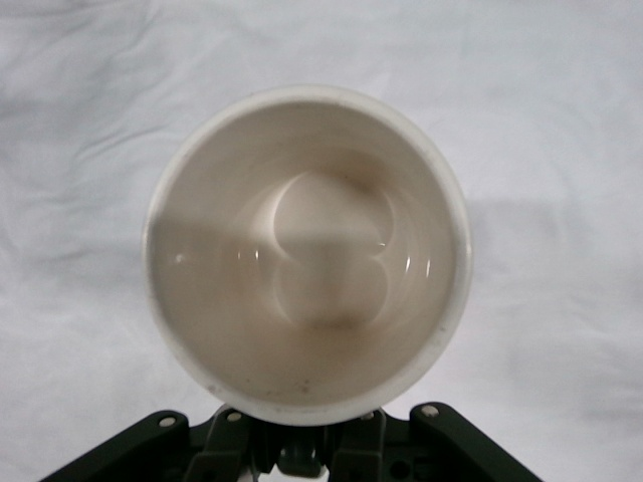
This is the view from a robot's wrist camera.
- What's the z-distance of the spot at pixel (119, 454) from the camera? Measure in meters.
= 0.098
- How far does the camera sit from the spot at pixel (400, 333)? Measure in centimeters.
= 14.9
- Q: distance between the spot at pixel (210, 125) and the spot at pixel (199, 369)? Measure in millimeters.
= 68
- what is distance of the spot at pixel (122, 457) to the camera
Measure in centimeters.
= 9.6
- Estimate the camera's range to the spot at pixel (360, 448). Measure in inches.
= 3.8
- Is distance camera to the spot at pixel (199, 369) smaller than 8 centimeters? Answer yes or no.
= No.
